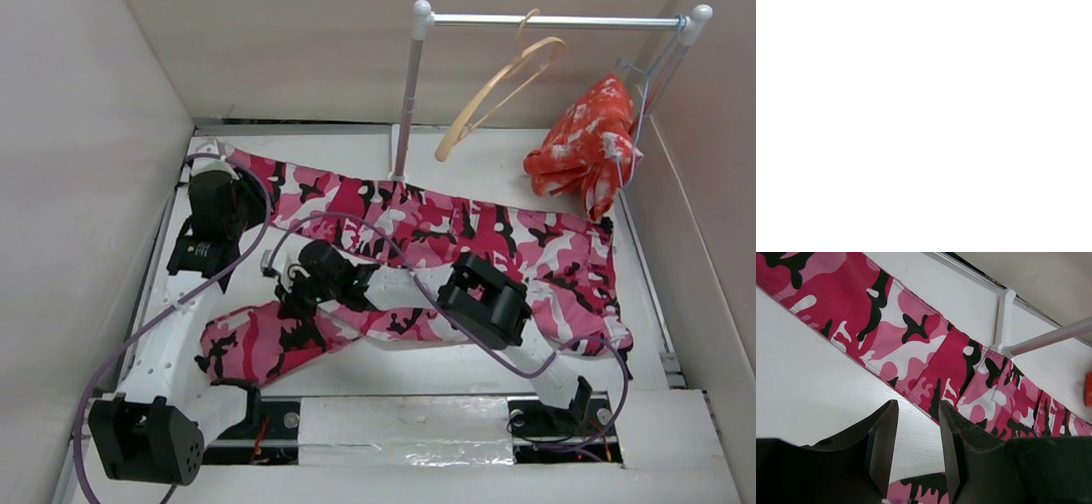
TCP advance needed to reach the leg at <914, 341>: 237 millimetres
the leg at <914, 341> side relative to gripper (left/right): left
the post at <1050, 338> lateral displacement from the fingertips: right by 235 millimetres
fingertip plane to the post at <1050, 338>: 212 millimetres
